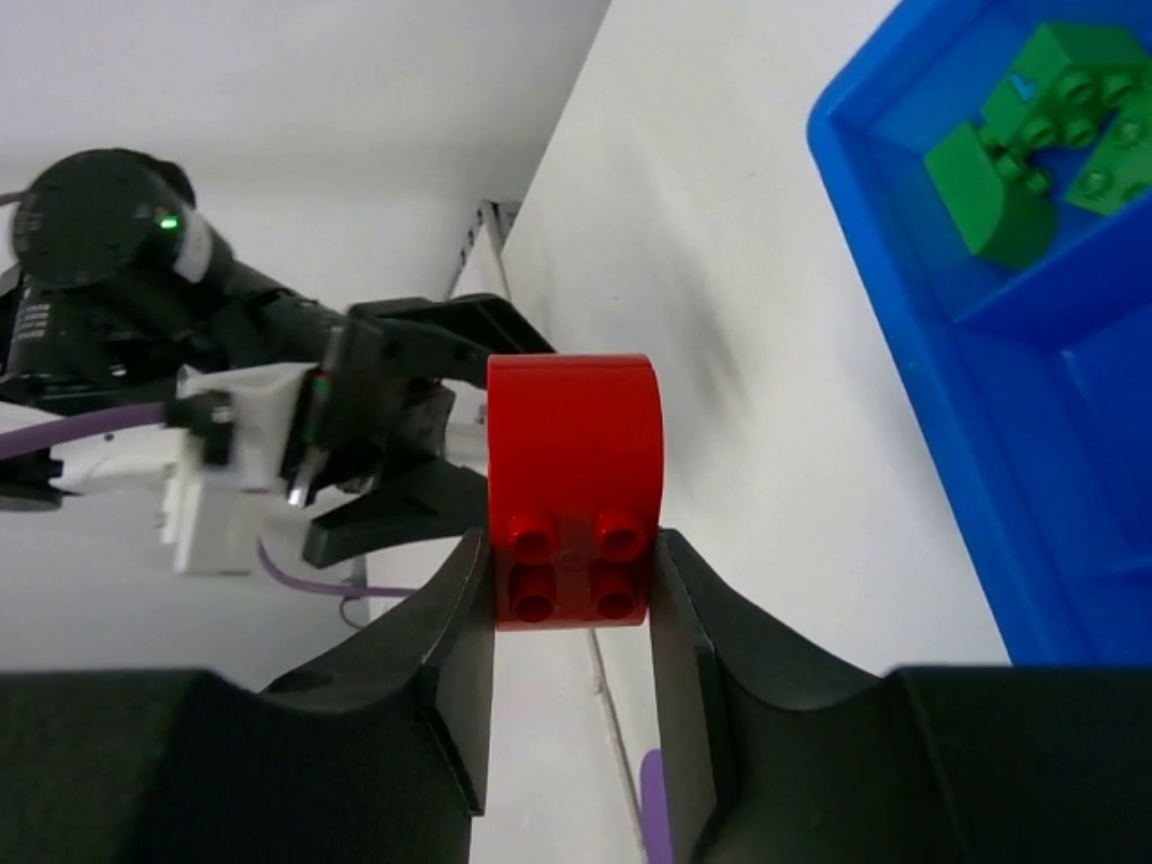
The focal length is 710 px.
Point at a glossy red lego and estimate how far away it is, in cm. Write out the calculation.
Location: (573, 422)
Endpoints: (574, 356), (579, 624)
Size in the image = √((579 - 574)² + (624 - 356)²) = 268 px
Physical size ≈ 5.2 cm
Distance = focal length · physical size / size in the image = 710 · 5.2 / 268 = 13.8 cm
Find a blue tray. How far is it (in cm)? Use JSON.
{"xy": [1026, 368], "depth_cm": 22.3}
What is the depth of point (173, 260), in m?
0.26
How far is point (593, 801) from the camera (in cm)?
47.9
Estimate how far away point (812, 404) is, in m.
0.34
